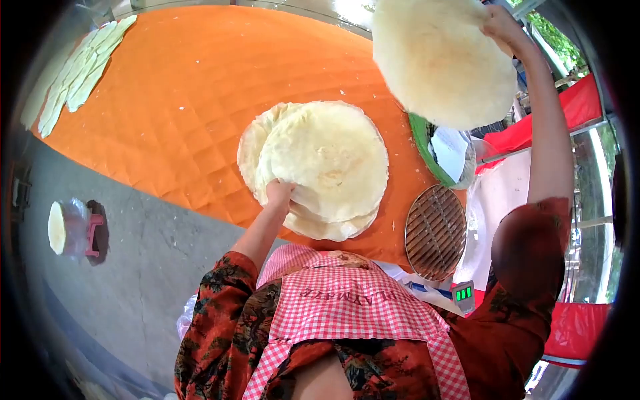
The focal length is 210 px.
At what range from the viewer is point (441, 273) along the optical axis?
0.721 m

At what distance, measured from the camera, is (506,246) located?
0.187 metres

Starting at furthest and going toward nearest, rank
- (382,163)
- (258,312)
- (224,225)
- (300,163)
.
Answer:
(224,225)
(382,163)
(300,163)
(258,312)

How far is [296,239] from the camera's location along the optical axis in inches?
23.45

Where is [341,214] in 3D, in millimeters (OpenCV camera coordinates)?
(69, 38, 574)

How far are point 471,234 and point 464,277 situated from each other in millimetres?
481

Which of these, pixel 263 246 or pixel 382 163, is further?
pixel 382 163

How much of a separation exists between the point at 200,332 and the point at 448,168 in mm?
975

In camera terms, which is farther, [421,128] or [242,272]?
[421,128]

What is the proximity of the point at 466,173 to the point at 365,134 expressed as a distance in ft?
1.898

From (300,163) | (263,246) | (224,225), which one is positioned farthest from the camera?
(224,225)

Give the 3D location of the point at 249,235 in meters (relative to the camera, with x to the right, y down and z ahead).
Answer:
(-0.141, 0.071, 0.409)

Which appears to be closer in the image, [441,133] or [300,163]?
[300,163]

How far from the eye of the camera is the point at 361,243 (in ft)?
2.114

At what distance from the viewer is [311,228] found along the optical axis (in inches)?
21.84

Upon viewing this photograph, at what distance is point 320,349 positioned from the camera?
16.9cm

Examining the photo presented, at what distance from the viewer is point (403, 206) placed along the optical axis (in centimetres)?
69.3

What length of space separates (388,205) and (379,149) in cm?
19.7

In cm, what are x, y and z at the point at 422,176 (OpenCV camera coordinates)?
(42.9, -10.0, 74.7)

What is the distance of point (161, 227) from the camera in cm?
112.5

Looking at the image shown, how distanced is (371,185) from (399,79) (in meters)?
0.338

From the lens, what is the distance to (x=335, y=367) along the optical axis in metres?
0.161

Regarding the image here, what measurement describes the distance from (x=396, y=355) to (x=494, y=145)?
2027mm
